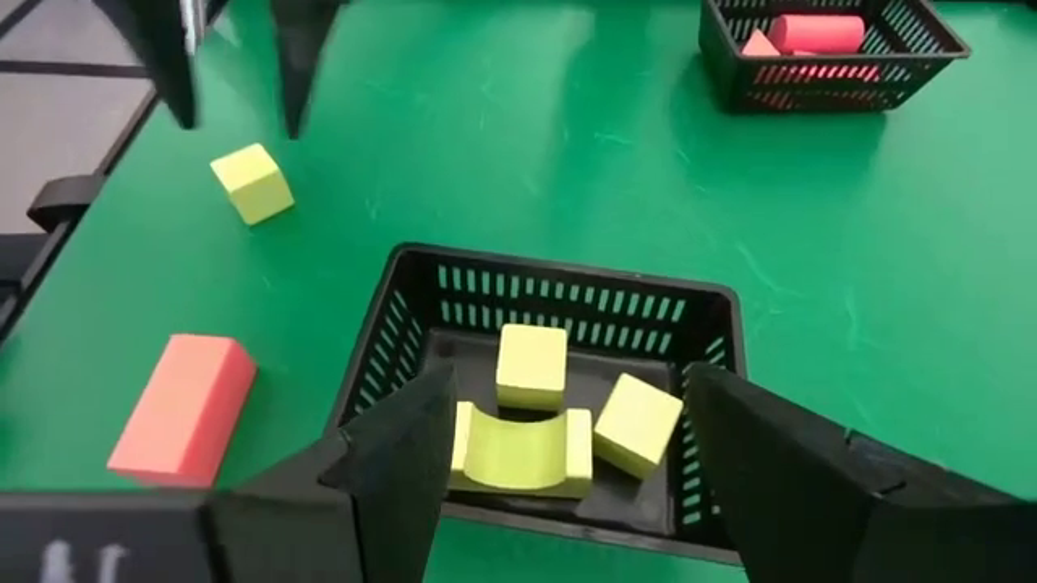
If this photo were flipped top to bottom, would the pale yellow bar block @ (516, 459) appear to the right or left of the pink-red bar block @ (170, 446)? Format: JSON Answer: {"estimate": "right"}
If the pink-red bar block @ (170, 446) were moved halfway toward the pale yellow bar block @ (516, 459), would it then be right of the pale yellow bar block @ (516, 459) in the camera's view? Format: JSON Answer: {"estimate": "no"}
If this picture were projected onto a screen, which side would the pale yellow cube @ (247, 169) be on for the audience in front: left or right? Format: JSON Answer: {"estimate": "left"}
